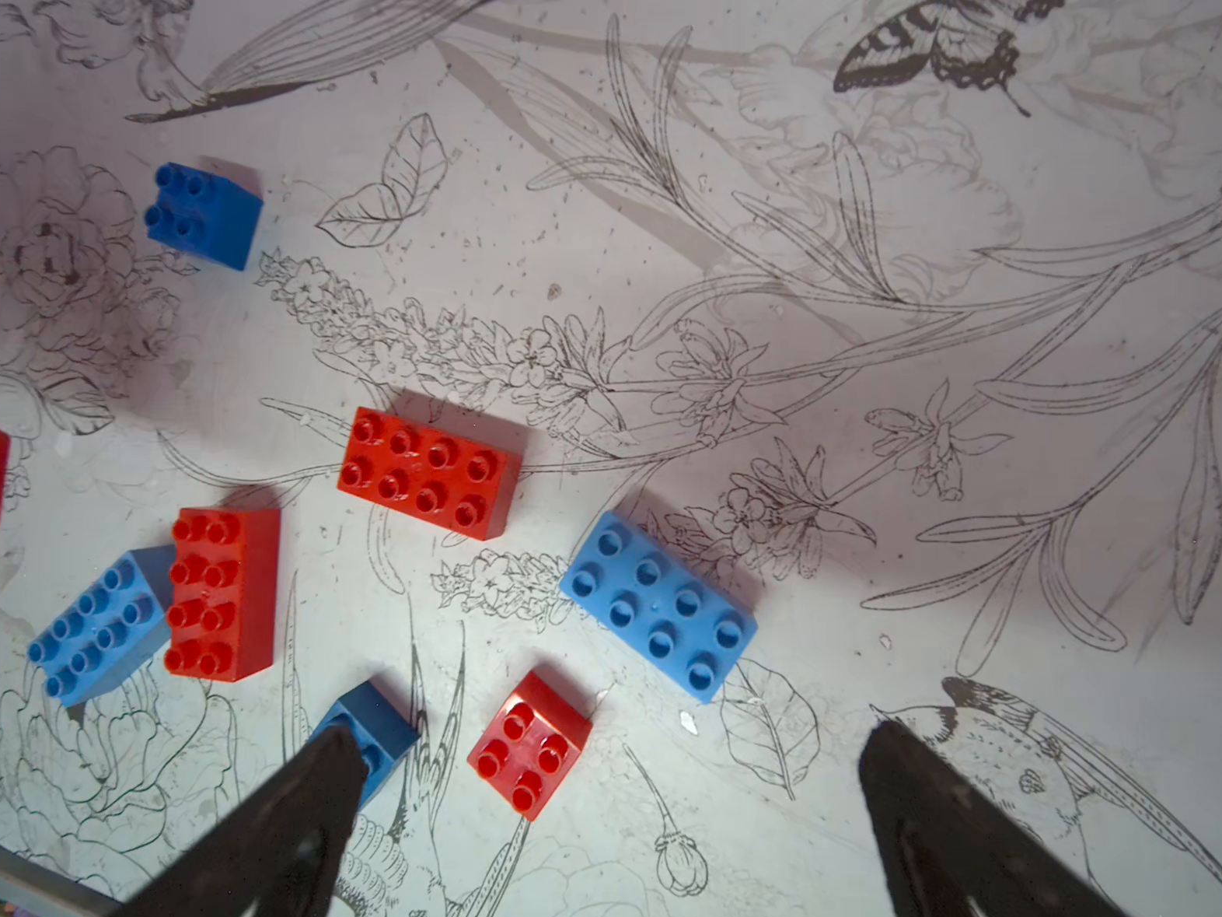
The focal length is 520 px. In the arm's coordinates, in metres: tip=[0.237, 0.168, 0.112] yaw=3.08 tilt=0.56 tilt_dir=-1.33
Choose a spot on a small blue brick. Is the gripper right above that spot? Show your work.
Small blue brick: pixel (630, 585)
Spot straight below the gripper: (659, 634)
Offset right in the image ≈ -0.010 m
Offset up in the image ≈ 0.015 m
Image right, in the arm's axes = (cos(yaw), sin(yaw)) = (cos(3.08), sin(3.08)) = (-0.998, 0.062)
Image up, in the arm's axes = (-sin(yaw), cos(yaw)) = (-0.062, -0.998)
Move = offset right × image right + offset up × image up = -0.010 × (-0.998, 0.062) + 0.015 × (-0.062, -0.998) = (0.009, -0.016) m
New position = tip + move = (0.237, 0.168) + (0.009, -0.016) = (0.246, 0.152) m
Length of the move = √(0.009² + (-0.016)²) = 0.018 m
Lined up (within 0.02 m)? 0.018 < 0.02, so yes
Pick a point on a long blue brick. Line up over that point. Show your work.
Long blue brick: pixel (106, 633)
Spot straight below the gripper: (659, 634)
Offset right in the image ≈ -0.231 m
Offset up in the image ≈ -0.011 m
Image right, in the arm's axes = (cos(yaw), sin(yaw)) = (cos(3.08), sin(3.08)) = (-0.998, 0.062)
Image up, in the arm's axes = (-sin(yaw), cos(yaw)) = (-0.062, -0.998)
Move = offset right × image right + offset up × image up = -0.231 × (-0.998, 0.062) + (-0.011) × (-0.062, -0.998) = (0.231, -0.003) m
New position = tip + move = (0.237, 0.168) + (0.231, -0.003) = (0.468, 0.165) m
Length of the move = √(0.231² + (-0.003)²) = 0.231 m
Lined up before moving (within 0.02 m)? 0.231 ≥ 0.02, so no
